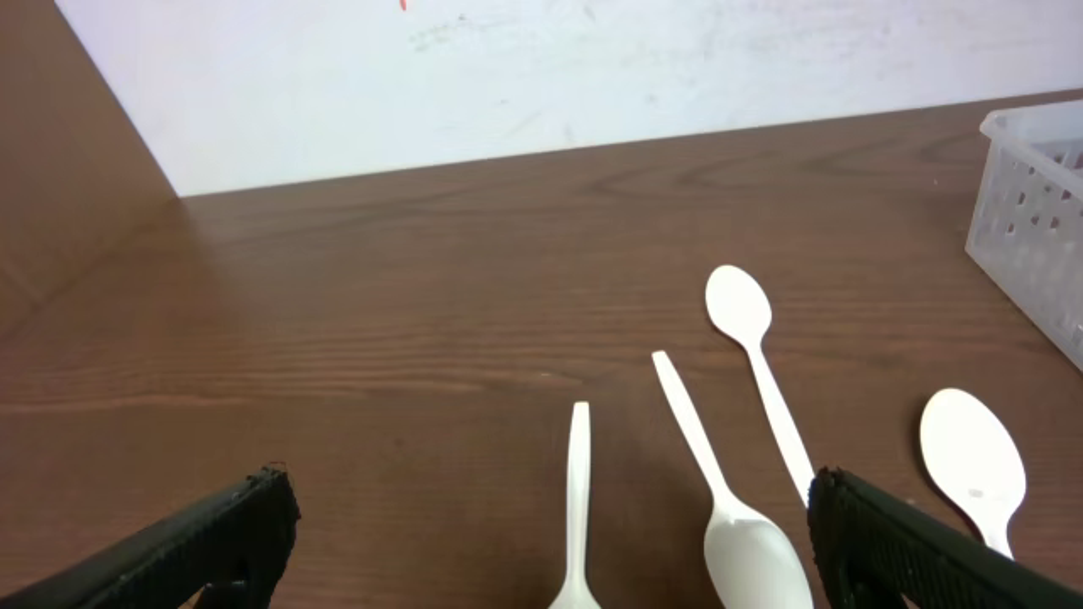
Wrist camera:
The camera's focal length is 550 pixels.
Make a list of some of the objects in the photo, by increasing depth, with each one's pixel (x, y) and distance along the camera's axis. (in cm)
white plastic spoon: [752, 564]; 22.3 cm
white plastic spoon: [970, 455]; 24.6 cm
white plastic spoon: [576, 488]; 27.1 cm
white plastic basket: [1026, 230]; 29.9 cm
white plastic spoon: [736, 303]; 35.0 cm

